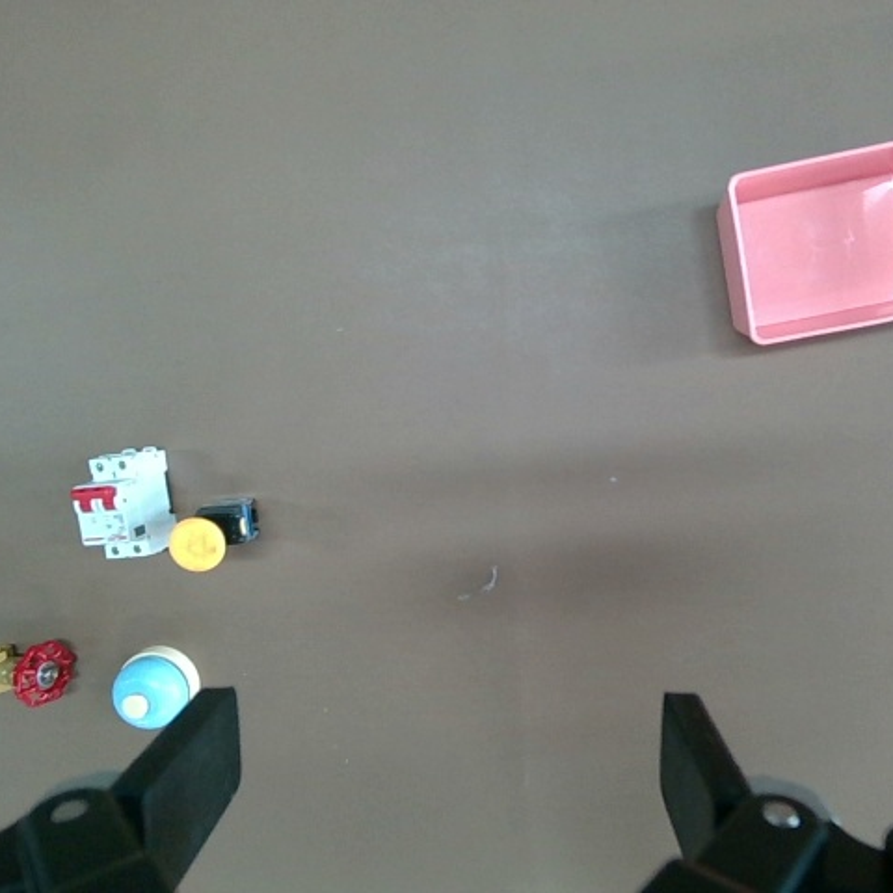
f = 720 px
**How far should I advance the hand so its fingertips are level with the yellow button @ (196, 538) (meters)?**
Close to 0.333 m.

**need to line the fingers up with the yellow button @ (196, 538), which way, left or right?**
Left.

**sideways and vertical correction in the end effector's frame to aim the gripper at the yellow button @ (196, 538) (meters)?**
Shift 0.200 m to the left and 0.041 m down.

